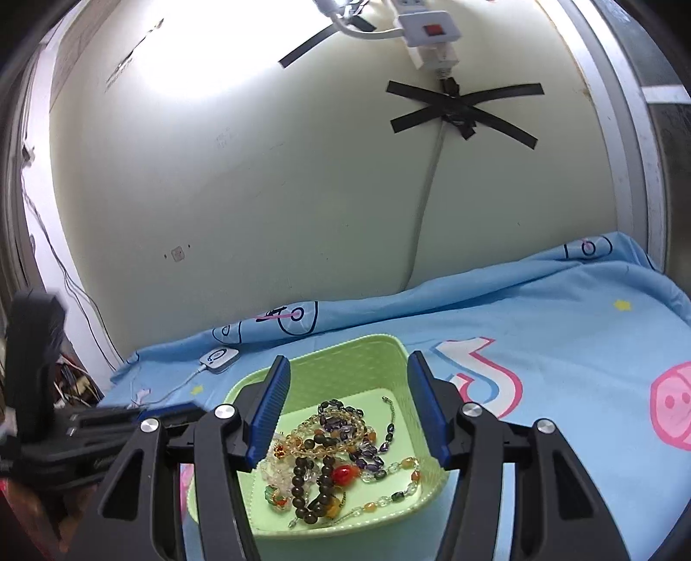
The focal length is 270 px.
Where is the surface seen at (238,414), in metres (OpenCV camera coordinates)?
(-0.035, 0.039, 0.074)

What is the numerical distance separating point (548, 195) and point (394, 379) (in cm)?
31.5

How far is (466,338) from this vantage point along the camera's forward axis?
0.251 m

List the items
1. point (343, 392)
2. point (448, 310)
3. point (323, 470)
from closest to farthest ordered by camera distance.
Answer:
point (323, 470)
point (343, 392)
point (448, 310)

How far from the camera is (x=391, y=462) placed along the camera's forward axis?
15.9cm

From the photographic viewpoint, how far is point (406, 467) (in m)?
0.151

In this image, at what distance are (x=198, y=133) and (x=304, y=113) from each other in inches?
7.09

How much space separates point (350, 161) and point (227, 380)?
1.169 ft

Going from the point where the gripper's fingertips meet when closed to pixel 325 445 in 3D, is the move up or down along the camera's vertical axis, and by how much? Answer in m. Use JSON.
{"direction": "down", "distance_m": 0.079}

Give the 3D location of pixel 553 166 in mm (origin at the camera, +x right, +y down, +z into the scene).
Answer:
(278, -174, 246)

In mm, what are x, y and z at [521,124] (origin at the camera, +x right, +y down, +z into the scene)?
(225, -221, 236)

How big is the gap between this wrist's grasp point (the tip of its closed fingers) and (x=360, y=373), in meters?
0.122

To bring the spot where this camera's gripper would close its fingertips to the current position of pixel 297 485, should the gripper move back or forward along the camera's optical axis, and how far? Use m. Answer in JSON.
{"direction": "forward", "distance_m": 0.023}

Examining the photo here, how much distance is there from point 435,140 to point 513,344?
0.250 meters

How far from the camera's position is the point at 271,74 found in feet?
0.861

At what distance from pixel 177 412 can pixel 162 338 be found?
1.649 ft

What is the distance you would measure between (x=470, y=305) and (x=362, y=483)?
0.778 feet

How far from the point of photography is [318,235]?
357 millimetres

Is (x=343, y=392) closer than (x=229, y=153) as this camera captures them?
Yes

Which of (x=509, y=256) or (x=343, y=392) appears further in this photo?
(x=509, y=256)

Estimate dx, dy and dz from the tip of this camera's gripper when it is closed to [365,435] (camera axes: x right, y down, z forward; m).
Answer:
(0.013, 0.072, 0.053)

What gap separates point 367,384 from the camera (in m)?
0.243

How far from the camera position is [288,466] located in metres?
0.179

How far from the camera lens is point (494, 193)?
0.938 feet

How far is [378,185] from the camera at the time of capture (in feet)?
1.030

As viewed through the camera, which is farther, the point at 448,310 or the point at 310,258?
the point at 310,258

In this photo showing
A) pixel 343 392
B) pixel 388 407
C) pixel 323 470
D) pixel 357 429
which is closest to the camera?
pixel 323 470
